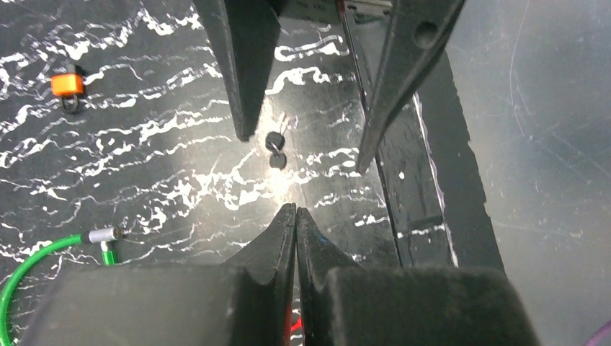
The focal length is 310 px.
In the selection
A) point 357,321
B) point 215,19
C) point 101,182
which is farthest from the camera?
point 101,182

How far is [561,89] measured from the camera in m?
0.39

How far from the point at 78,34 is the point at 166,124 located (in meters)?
0.22

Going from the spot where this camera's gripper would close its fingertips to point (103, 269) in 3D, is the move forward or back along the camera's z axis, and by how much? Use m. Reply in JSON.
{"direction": "back", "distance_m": 0.116}

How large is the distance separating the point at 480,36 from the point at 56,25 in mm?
646

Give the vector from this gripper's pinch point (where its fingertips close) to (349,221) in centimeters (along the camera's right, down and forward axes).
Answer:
(6.8, 4.3, 26.5)

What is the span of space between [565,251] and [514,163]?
0.12m

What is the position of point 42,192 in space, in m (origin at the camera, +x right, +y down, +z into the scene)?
(-0.404, 0.026, 0.482)

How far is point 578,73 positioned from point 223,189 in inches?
19.14

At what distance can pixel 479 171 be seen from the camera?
0.40m

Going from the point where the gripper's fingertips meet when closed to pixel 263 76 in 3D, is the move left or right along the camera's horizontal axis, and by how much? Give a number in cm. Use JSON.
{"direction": "left", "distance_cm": 1.9}

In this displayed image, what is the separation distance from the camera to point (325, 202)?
0.42 metres

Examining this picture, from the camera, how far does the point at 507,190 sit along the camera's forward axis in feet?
1.28

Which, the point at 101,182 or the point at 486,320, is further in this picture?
the point at 101,182

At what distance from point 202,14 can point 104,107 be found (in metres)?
0.42

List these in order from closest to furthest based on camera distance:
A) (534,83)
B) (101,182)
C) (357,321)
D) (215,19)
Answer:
(357,321) → (215,19) → (534,83) → (101,182)

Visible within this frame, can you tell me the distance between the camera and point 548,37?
39.7 cm

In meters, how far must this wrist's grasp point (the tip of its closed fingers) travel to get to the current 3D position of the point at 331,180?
0.28

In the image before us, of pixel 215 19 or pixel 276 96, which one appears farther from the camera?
pixel 276 96

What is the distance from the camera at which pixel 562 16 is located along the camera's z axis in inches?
15.61

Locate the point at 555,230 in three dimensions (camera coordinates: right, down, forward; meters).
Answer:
(0.314, 0.067, 0.379)

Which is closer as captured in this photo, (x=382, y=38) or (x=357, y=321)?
(x=357, y=321)

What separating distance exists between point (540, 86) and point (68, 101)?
2.226 ft

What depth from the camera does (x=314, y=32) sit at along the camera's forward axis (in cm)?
44.1

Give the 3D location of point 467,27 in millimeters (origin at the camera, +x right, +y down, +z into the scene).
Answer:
(225, -198, 412)

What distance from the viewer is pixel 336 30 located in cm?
43.7

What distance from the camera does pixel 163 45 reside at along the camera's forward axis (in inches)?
18.59
